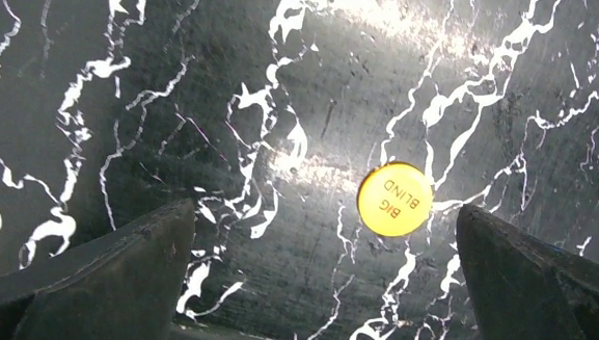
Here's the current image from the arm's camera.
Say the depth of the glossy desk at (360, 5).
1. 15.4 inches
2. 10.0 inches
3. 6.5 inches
2
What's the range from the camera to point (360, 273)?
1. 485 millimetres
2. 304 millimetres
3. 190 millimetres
2
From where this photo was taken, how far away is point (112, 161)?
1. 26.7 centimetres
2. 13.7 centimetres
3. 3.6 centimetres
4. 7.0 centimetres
1
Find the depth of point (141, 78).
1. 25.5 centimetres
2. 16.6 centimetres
1
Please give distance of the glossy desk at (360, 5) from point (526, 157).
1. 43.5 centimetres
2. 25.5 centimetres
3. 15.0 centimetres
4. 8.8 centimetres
3
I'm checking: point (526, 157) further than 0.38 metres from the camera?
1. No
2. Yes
1
